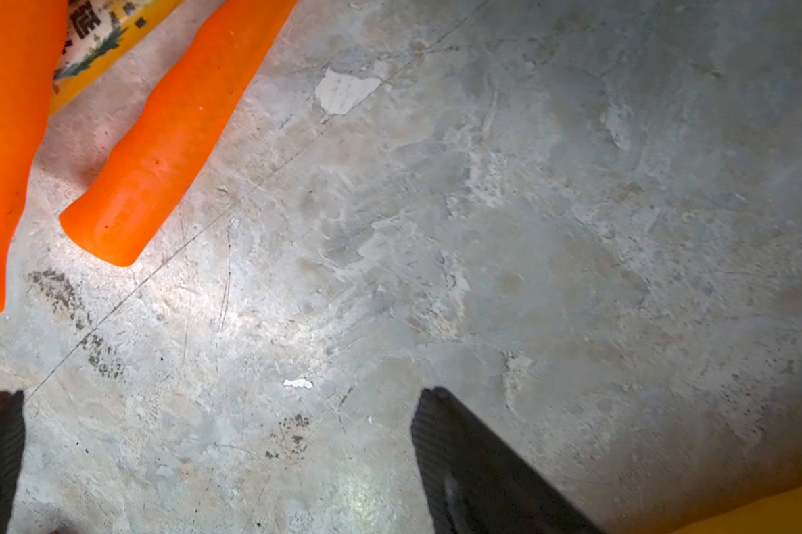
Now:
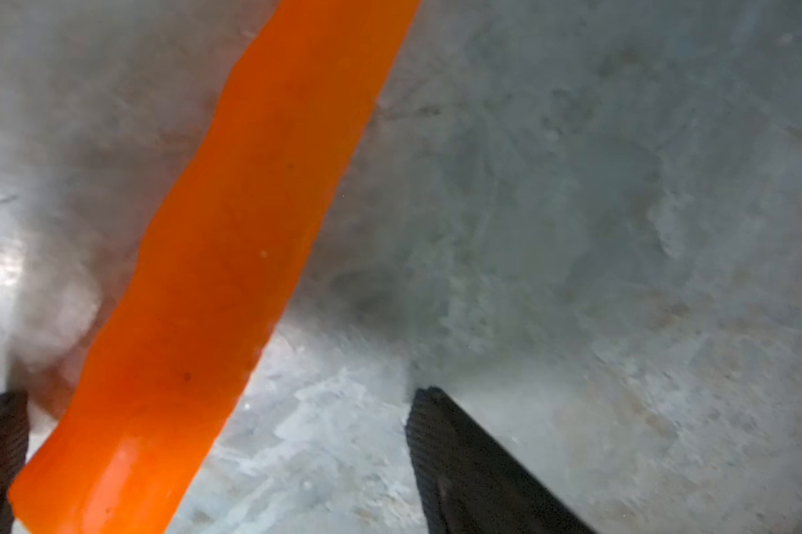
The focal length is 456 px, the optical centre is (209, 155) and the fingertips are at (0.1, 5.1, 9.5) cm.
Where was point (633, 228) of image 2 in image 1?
[591, 127]
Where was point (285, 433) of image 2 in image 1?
[364, 253]
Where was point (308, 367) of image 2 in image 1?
[380, 206]
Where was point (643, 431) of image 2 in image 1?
[620, 283]
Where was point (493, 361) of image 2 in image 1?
[502, 214]
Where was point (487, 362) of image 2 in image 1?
[498, 214]
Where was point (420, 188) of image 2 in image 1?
[449, 94]
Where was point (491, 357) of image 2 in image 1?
[500, 211]
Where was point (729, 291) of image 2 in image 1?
[671, 177]
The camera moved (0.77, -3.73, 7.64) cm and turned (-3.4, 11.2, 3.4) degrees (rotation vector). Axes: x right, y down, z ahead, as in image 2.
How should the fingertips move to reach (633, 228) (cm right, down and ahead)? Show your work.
Match in image 1: (591, 127)
Lens distortion: small
With the camera's turn undone = (591, 127) rotated by (3.4, -11.2, -3.4) degrees = (458, 87)
Disparity in x = 458 - 633 = -175 px
Pixels from centre = 458 - 209 = 249 px
Depth = (focal length * move right - pixels from centre * move ahead) / disparity = (456 * 0.77 - 249 * 7.64) / (-175) = (351.12 - 1902.36) / (-175) = -1551.24 / (-175) = 8.9 cm
Right of the camera = (x - centre x) * depth / focal length = (633 - 209) * 8.9 / 456 = 8.3 cm
Down from the camera = (y - centre y) * depth / focal length = (228 - 155) * 8.9 / 456 = 1.4 cm
From the fingertips = (right, down, depth) - fingertips = (8.3, 1.4, 8.9) - (0.1, 5.1, 9.5) = (8.2, -3.7, -0.6) cm
If I closed now, would that point be between the fingertips? no
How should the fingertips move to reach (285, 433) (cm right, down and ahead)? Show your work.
Match in image 1: (364, 253)
Lens distortion: small
With the camera's turn undone = (364, 253) rotated by (3.4, -11.2, -3.4) degrees = (273, 215)
Disparity in y = 215 - 433 = -218 px
Pixels from centre = 215 - 155 = 60 px
Depth = (focal length * move down - pixels from centre * move ahead) / disparity = (456 * (-3.73) - 60 * 7.64) / (-218) = (-1700.88 - 458.4) / (-218) = -2159.28 / (-218) = 9.9 cm
Right of the camera ~ 1.6 cm
Down from the camera ~ 5.7 cm
From the fingertips = (right, down, depth) - fingertips = (1.6, 5.7, 9.9) - (0.1, 5.1, 9.5) = (1.5, 0.6, 0.4) cm
If I closed now, would that point be between the fingertips? yes
